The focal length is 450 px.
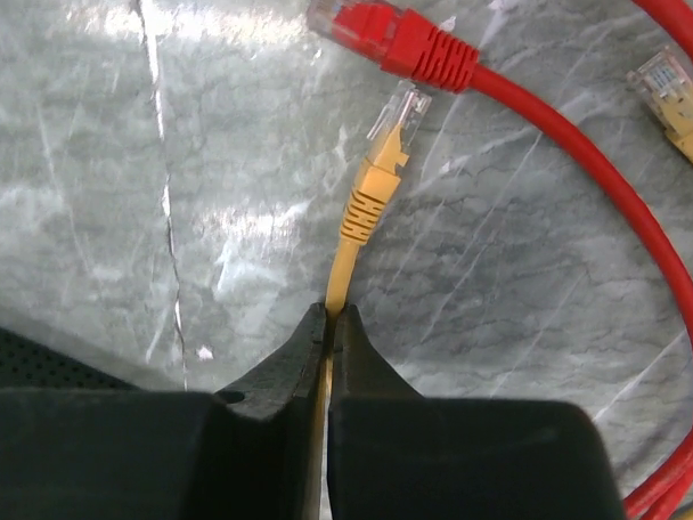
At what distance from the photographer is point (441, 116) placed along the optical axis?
0.408ft

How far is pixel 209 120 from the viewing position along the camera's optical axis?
0.422ft

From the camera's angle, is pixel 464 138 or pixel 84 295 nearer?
pixel 464 138

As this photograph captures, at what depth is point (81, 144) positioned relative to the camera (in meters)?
0.134

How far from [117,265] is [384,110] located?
0.100 m

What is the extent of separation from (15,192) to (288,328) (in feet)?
0.319

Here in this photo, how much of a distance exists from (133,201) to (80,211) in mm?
19

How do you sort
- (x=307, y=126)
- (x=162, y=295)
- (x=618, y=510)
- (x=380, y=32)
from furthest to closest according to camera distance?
1. (x=162, y=295)
2. (x=307, y=126)
3. (x=380, y=32)
4. (x=618, y=510)

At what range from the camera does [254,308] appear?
0.502ft

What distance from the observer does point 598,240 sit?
13.6 cm

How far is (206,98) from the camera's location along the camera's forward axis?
0.126m

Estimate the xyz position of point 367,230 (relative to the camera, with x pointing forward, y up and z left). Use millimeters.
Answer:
(128, 8, -6)

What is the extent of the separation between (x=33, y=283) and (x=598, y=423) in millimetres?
209

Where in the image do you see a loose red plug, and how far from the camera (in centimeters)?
(392,37), 10.7 centimeters

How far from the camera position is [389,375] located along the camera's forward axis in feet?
0.282

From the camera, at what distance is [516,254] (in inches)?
5.49

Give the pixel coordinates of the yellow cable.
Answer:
(342, 262)

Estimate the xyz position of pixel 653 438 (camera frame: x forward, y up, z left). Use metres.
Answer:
(0.166, -0.067, -0.115)

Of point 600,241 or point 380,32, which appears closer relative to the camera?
point 380,32
